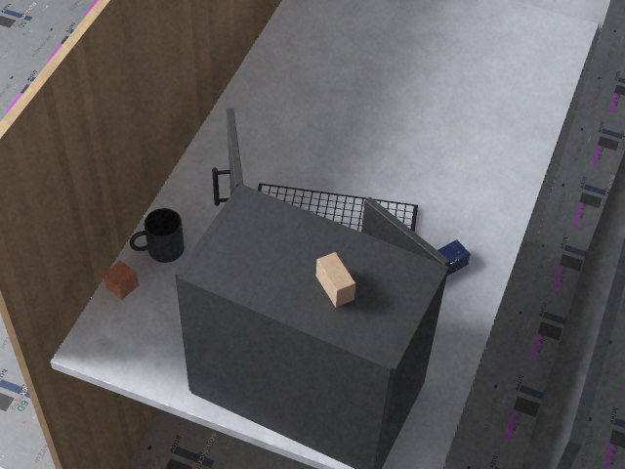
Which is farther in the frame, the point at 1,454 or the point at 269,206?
the point at 1,454

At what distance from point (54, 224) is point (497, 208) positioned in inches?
38.12

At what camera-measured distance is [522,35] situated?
2.779 meters

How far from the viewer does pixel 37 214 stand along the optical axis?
6.629ft

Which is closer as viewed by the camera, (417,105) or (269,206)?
(269,206)

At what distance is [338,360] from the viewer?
176.3 cm

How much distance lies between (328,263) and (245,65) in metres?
1.036

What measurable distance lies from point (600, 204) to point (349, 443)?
6.493ft

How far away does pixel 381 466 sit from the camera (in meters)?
2.008

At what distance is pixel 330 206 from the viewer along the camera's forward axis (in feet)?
7.840

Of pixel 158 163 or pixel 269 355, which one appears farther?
pixel 158 163

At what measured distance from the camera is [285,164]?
2.485m

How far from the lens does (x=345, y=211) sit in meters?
2.382

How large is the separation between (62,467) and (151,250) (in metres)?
0.628

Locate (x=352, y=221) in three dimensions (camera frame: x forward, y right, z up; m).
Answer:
(2.366, 0.086, 0.029)

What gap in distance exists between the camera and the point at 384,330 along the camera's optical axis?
1755mm

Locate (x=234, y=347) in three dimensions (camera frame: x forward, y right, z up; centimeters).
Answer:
(189.4, -13.5, -19.7)
